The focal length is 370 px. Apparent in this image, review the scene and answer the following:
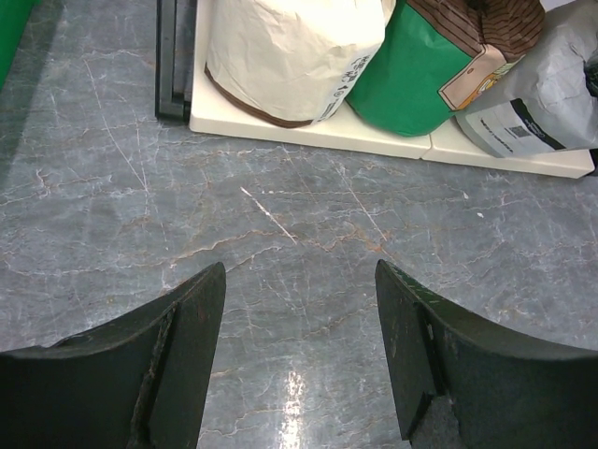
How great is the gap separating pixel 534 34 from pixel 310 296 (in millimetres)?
262

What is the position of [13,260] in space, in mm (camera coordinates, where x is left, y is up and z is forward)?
(201, -24, 250)

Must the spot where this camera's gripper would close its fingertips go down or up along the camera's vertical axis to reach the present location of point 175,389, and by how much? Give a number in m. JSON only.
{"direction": "down", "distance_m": 0.023}

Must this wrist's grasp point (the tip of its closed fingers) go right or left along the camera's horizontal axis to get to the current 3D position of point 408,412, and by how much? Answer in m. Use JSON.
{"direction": "right", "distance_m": 0.031}

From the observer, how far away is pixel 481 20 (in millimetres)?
258

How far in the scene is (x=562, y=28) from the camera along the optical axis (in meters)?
0.266

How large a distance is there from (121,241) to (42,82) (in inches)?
5.77

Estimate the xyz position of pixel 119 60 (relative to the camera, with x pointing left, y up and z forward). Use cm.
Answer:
(16.1, 14.4, 31.5)

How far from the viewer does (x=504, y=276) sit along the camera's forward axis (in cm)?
37.7

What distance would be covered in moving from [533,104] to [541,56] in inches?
1.32

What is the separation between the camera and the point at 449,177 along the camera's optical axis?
0.393 m

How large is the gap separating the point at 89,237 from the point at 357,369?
23.3cm

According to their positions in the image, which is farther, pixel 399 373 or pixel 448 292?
pixel 448 292

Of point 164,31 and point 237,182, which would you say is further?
point 237,182

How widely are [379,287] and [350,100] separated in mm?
236

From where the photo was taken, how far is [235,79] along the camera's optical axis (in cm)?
27.1

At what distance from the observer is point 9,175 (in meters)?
0.264

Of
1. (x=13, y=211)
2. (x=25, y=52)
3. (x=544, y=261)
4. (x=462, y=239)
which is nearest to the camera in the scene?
(x=13, y=211)

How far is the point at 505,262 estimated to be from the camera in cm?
38.3

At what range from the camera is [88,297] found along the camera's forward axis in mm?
257

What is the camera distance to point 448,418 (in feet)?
0.245

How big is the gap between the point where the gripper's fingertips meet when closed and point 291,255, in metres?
0.163

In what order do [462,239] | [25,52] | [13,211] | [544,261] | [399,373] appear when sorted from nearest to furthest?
[399,373], [13,211], [25,52], [462,239], [544,261]

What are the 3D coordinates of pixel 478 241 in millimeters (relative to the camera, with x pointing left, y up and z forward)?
(-182, -16, 380)

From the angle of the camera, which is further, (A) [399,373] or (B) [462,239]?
(B) [462,239]

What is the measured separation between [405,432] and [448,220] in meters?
0.301

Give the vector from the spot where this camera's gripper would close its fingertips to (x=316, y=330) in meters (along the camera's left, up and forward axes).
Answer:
(-0.011, -0.067, 0.151)
